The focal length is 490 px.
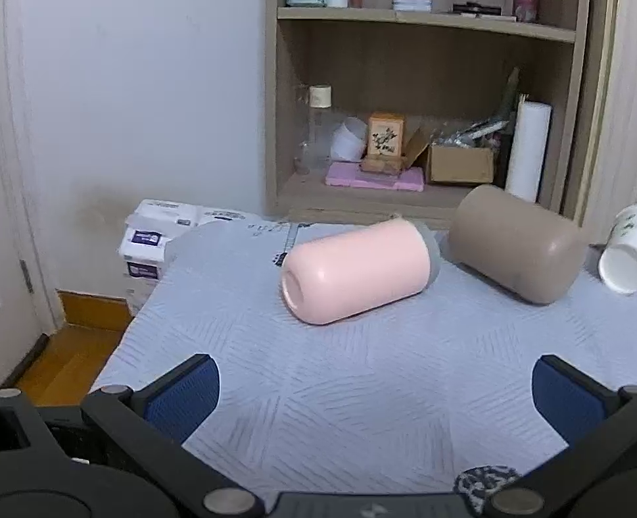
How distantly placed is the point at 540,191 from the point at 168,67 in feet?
2.919

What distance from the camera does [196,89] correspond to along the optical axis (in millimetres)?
1118

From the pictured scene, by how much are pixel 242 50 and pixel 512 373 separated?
0.980 meters

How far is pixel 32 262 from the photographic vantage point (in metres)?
1.335

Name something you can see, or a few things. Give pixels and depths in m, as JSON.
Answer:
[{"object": "pale woven cloth", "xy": [404, 378], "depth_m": 0.311}]

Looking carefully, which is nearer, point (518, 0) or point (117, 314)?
point (518, 0)

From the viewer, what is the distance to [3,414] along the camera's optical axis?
0.082 m

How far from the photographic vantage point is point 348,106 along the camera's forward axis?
1002mm

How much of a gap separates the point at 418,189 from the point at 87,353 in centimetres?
114.5

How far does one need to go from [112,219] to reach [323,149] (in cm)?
72.7

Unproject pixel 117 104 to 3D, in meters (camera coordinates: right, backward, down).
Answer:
(-0.530, -1.163, -0.393)

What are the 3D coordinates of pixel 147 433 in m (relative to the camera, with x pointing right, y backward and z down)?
(-0.031, -0.081, 0.031)

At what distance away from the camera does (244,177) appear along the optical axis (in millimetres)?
1205

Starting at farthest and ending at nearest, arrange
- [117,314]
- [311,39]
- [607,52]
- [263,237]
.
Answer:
[117,314] > [311,39] > [607,52] > [263,237]

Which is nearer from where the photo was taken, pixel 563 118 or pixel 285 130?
pixel 563 118

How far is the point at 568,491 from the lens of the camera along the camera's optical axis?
0.058 metres

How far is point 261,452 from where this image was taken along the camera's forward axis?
0.254m

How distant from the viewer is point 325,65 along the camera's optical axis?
0.967 m
